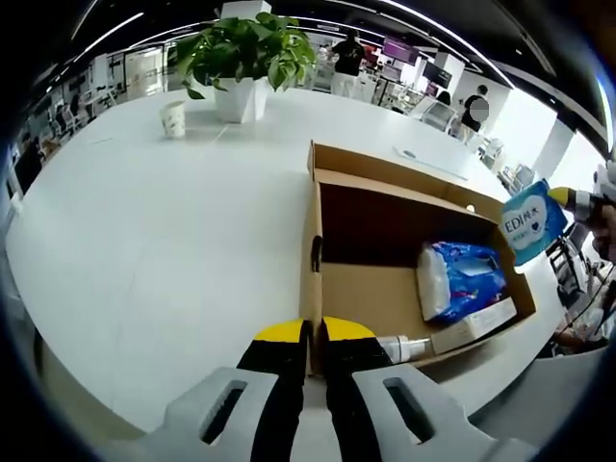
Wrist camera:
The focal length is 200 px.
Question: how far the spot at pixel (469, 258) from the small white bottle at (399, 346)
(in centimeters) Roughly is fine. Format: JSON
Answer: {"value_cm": 14}

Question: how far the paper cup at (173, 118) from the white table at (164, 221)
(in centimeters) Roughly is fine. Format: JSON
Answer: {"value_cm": 29}

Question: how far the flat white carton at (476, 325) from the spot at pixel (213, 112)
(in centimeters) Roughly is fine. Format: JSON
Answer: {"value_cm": 75}

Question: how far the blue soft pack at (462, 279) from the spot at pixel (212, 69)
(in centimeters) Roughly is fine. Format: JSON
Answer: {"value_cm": 57}

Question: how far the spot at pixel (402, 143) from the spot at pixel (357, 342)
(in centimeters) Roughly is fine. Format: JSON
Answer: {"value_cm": 63}

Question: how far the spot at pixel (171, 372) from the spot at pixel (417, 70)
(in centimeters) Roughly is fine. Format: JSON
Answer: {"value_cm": 454}

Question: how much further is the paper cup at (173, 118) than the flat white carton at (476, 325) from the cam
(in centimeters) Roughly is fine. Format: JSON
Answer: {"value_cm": 19}

